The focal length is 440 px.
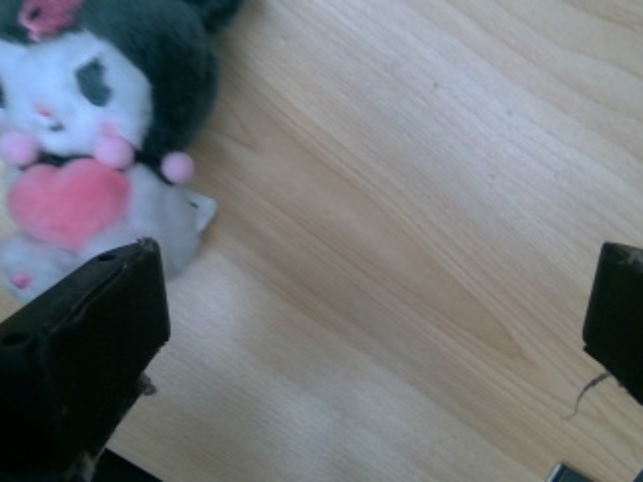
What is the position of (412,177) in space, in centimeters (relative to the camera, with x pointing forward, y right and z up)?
(17.4, 3.7, 2.5)

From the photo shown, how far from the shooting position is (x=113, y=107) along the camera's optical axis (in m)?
0.119

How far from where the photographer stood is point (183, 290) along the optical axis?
0.172 metres

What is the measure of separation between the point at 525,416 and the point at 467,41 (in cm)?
16.1

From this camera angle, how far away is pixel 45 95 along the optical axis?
0.119m

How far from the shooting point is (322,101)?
0.553ft

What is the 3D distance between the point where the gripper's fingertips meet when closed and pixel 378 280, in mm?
66

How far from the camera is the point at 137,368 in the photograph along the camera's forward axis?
0.079 meters

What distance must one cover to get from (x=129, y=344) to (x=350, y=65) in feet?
0.436

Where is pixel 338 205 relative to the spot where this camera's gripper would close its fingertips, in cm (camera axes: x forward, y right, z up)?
(6.1, -0.6, 2.2)

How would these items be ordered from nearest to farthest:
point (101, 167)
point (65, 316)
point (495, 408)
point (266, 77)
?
point (65, 316), point (101, 167), point (266, 77), point (495, 408)

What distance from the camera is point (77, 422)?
64 millimetres

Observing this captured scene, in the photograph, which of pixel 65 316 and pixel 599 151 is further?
pixel 599 151

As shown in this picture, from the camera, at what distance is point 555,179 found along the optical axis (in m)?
0.178

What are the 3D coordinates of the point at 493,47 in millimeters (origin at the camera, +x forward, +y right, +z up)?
(170, 68, 77)

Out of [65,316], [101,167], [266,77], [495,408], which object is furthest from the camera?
[495,408]

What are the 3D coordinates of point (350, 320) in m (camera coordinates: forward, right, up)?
(0.178, 0.012, -0.032)

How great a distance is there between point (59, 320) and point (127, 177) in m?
0.072

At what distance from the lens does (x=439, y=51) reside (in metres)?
0.169

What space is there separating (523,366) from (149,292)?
0.539 feet

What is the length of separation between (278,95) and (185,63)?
49 mm

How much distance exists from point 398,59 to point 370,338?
0.367ft

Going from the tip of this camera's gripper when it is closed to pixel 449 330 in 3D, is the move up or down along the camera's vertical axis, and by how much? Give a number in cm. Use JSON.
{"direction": "down", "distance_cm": 2.9}

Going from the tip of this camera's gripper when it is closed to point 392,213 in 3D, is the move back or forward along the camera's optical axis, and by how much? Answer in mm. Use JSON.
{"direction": "forward", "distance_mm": 63}

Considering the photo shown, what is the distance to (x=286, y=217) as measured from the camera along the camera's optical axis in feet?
0.564
